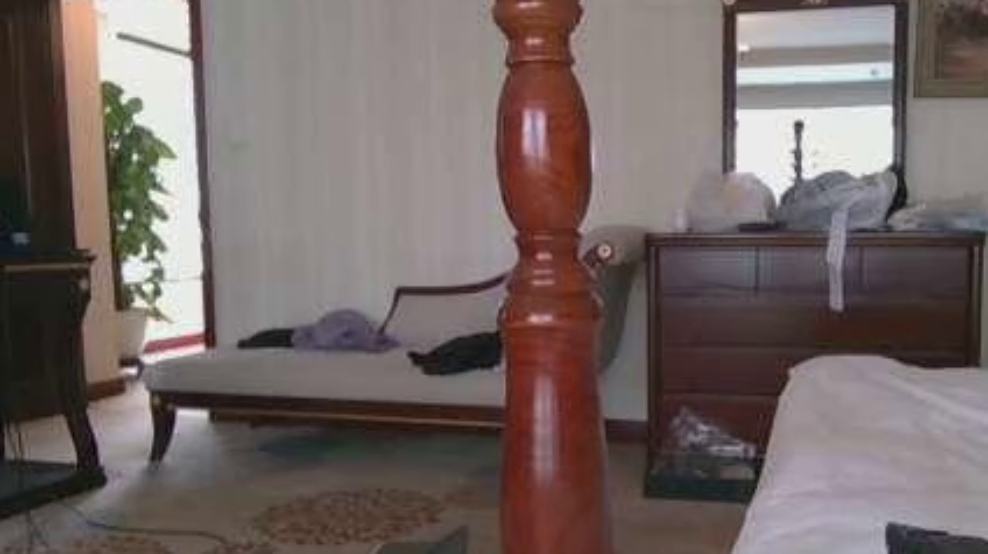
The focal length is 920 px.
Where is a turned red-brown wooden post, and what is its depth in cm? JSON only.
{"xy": [558, 541], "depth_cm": 75.8}
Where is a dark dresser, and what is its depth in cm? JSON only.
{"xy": [737, 299], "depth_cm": 328.2}
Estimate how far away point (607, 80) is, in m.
3.793
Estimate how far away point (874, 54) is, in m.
3.522
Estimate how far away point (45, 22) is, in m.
4.331
